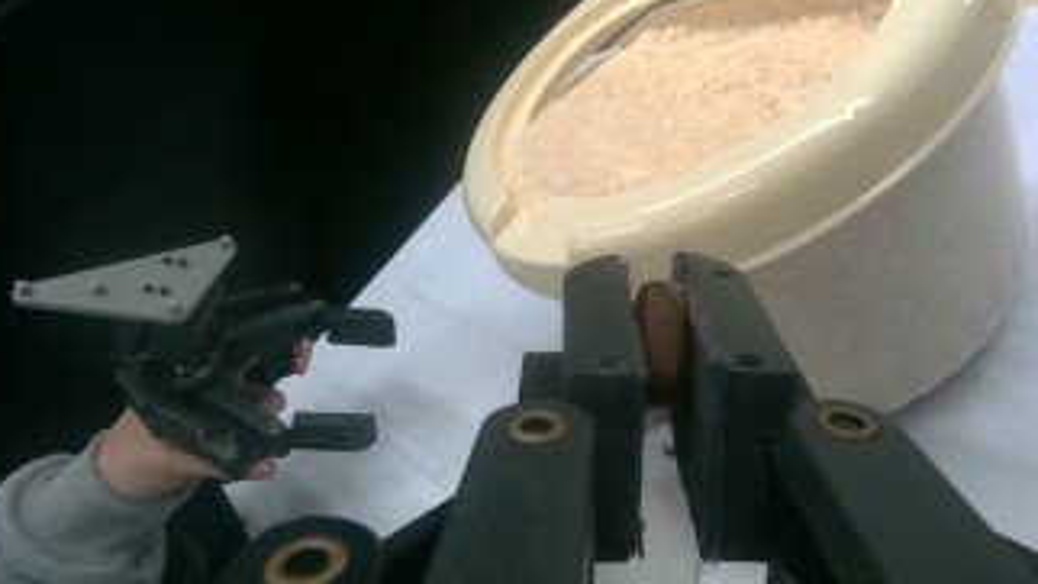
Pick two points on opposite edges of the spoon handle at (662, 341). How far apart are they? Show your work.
Actual size ≈ 1.7 cm
Edge pixels: (662, 282), (662, 398)
Apparent size = 398 − 282 = 116 px
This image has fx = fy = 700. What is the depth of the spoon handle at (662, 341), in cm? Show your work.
Depth = focal length × actual size / apparent size = 700 × 1.7 / 116 = 10.3 cm
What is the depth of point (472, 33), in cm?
131.0
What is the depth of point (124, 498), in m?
0.40
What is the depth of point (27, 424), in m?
1.03
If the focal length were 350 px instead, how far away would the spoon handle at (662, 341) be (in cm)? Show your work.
Depth = focal length × actual size / apparent size = 350 × 1.7 / 116 = 5.1 cm
